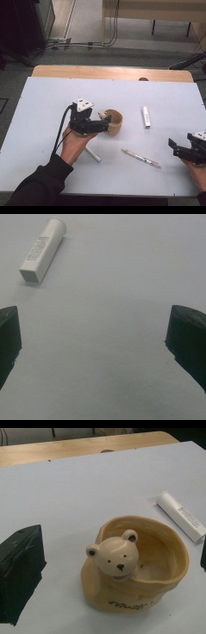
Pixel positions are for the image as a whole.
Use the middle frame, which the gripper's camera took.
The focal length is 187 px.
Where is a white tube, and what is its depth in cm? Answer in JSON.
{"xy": [42, 250], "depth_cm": 19.8}
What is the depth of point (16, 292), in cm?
19.6
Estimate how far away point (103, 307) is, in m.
0.175
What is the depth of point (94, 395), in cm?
13.2
